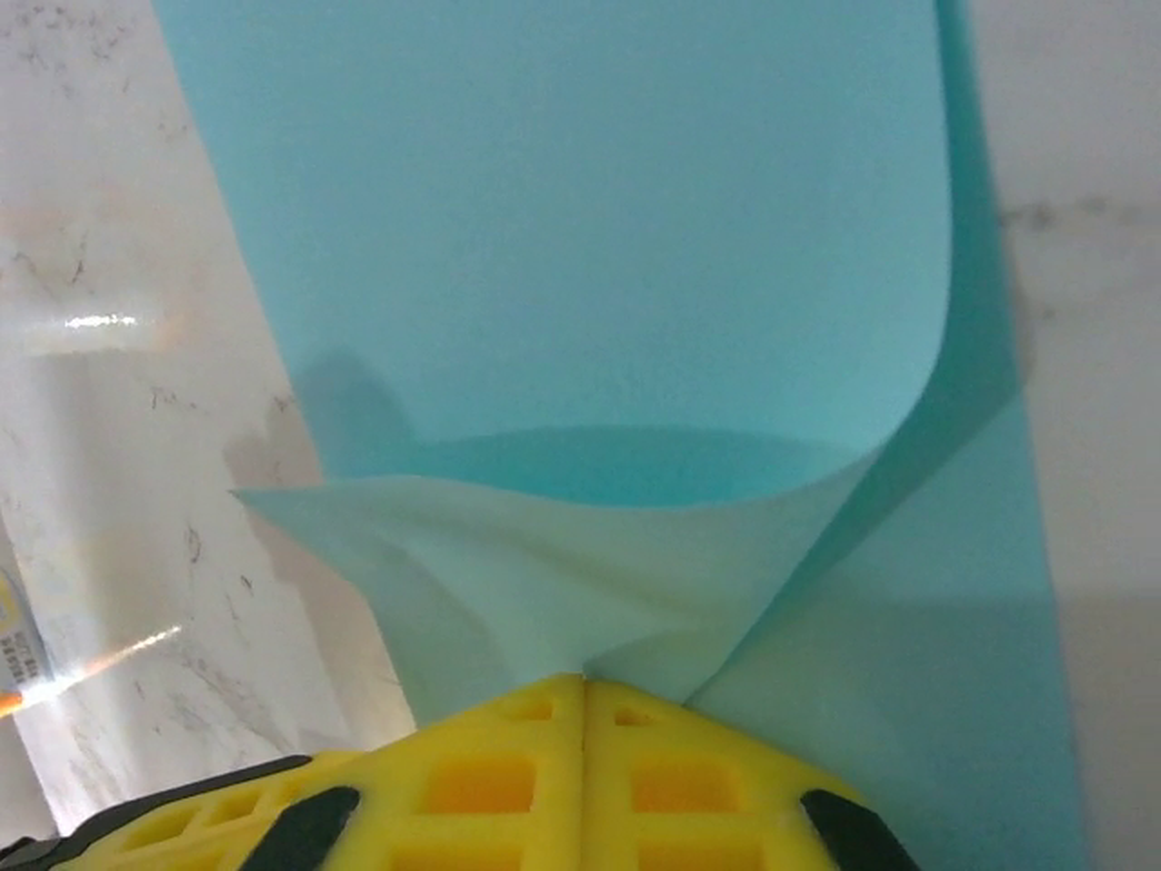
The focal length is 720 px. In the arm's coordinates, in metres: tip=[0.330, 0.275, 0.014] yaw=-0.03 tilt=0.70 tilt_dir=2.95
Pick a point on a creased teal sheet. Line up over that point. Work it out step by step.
Creased teal sheet: at (630, 282)
Spot straight below the gripper: (594, 709)
Offset right in the picture ≈ 0.005 m
Offset up in the picture ≈ 0.056 m
Picture right, in the arm's axes = (cos(yaw), sin(yaw)) = (cos(-0.03), sin(-0.03)) = (1.000, -0.030)
Picture up, in the arm's axes = (-sin(yaw), cos(yaw)) = (0.030, 1.000)
Move = offset right × picture right + offset up × picture up = 0.005 × (1.000, -0.030) + 0.056 × (0.030, 1.000) = (0.007, 0.056) m
New position = tip + move = (0.330, 0.275) + (0.007, 0.056) = (0.337, 0.331) m
Distance to move = √(0.007² + 0.056²) = 0.056 m
Lined up already (within 0.02 m)? 0.056 ≥ 0.02, so no
